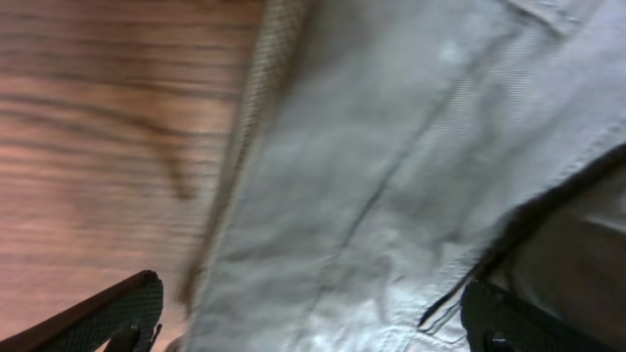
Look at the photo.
[INFO] shift to point the jaws at the grey cloth located at [453, 99]: 1.6 inches right, then 2.1 inches up
[INFO] remaining stroke from the gripper tips to the grey cloth located at [453, 99]: 0.8 inches
